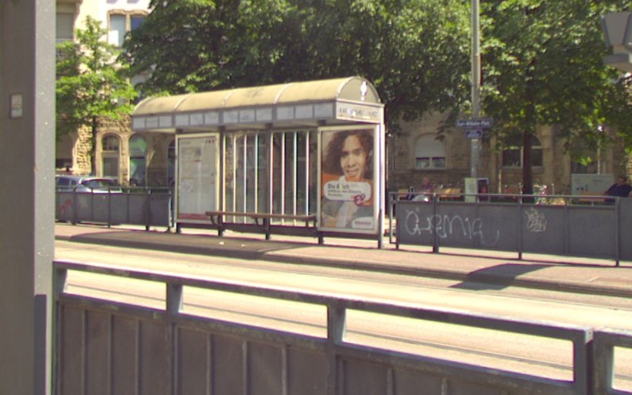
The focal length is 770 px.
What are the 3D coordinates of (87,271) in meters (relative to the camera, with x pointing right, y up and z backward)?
(-3.50, -1.10, -11.63)

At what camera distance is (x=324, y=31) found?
2381 cm

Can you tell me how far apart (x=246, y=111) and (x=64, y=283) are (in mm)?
4708

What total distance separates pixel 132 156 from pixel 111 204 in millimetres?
27579

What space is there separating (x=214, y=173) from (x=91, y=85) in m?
26.3

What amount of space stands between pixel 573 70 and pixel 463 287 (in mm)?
16301

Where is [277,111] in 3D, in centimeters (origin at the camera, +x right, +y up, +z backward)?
(-68, 144, -1318)

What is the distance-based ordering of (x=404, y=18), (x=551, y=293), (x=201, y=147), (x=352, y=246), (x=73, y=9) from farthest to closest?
(x=73, y=9)
(x=404, y=18)
(x=201, y=147)
(x=352, y=246)
(x=551, y=293)

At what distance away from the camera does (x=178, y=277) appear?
11.1m

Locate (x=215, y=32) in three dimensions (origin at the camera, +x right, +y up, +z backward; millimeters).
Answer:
(-4066, 6472, -30552)

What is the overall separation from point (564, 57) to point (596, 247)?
47.6 feet

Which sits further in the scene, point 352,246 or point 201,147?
point 201,147

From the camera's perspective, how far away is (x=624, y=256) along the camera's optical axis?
1127 centimetres

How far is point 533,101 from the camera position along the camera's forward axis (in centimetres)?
2751

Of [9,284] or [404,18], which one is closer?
[9,284]

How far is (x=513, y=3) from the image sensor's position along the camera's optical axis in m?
24.2

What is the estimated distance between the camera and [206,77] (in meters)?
28.3

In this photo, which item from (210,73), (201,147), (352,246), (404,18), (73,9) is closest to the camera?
(352,246)

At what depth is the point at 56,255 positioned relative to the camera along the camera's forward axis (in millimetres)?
14127

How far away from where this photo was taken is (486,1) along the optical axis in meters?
28.5

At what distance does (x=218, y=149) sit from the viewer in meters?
15.9

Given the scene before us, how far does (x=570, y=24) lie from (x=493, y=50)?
3.74 metres
